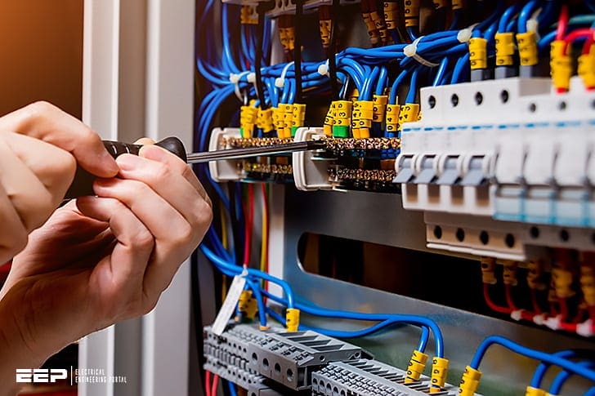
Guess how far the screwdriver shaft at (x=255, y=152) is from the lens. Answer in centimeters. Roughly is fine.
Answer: 78 centimeters
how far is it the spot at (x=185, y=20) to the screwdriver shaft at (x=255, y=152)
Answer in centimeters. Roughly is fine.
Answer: 19 centimeters
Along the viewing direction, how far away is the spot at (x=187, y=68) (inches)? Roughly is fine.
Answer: 36 inches
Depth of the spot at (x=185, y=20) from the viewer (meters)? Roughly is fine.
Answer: 0.92 meters
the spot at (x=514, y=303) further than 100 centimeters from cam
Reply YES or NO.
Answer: NO
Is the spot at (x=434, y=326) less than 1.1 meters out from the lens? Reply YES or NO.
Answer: YES
